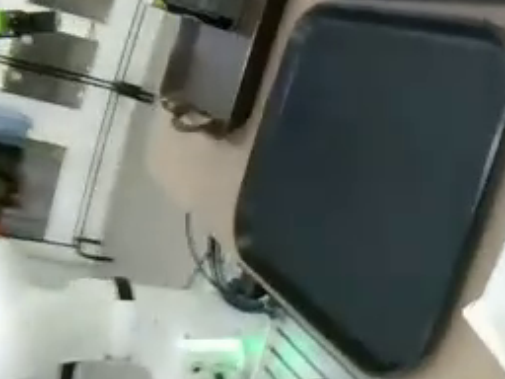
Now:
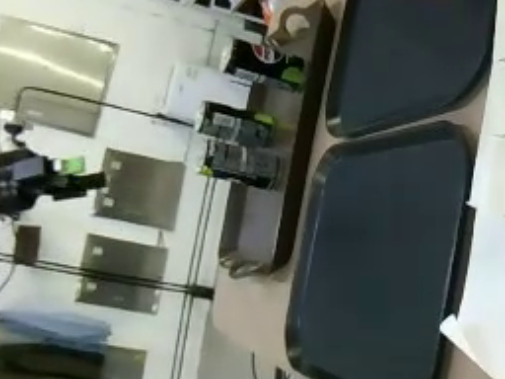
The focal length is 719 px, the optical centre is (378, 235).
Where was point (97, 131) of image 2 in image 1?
out of view
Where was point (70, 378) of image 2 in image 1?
out of view
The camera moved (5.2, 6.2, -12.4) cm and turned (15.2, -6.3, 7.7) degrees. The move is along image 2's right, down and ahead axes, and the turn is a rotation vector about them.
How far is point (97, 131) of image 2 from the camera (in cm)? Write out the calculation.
In image 1: out of view, so can't triangulate
Estimated depth ≈ 404.2 cm
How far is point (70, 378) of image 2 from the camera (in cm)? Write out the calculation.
In image 1: out of view, so can't triangulate
Estimated depth ≈ 411.4 cm
